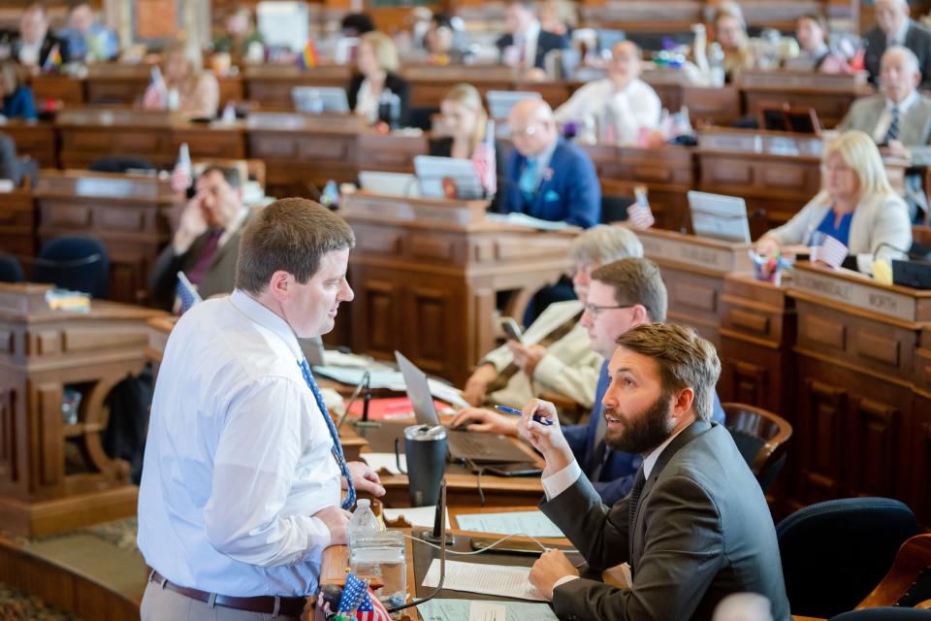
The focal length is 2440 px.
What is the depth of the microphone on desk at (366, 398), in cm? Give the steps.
Edges: (368, 371), (365, 426)
Real span ≈ 14.3 cm
Span in the image = √((368 - 365)² + (426 - 371)²) = 55 px
Depth = focal length × real span / span in the image = 2440 × 14.3 / 55 = 634.4 cm
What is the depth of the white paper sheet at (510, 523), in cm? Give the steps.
Edges: (457, 526), (558, 527)
Real span ≈ 20.8 cm
Span in the image = √((558 - 457)² + (527 - 526)²) = 101 px
Depth = focal length × real span / span in the image = 2440 × 20.8 / 101 = 502.5 cm
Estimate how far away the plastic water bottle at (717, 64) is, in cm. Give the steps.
Edges: (714, 41), (720, 86)
Real span ≈ 34.9 cm
Span in the image = √((720 - 714)² + (86 - 41)²) = 45 px
Depth = focal length × real span / span in the image = 2440 × 34.9 / 45 = 1892.4 cm
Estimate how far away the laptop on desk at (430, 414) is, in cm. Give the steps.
Edges: (394, 352), (532, 461)
Real span ≈ 42.6 cm
Span in the image = √((532 - 394)² + (461 - 352)²) = 176 px
Depth = focal length × real span / span in the image = 2440 × 42.6 / 176 = 590.6 cm
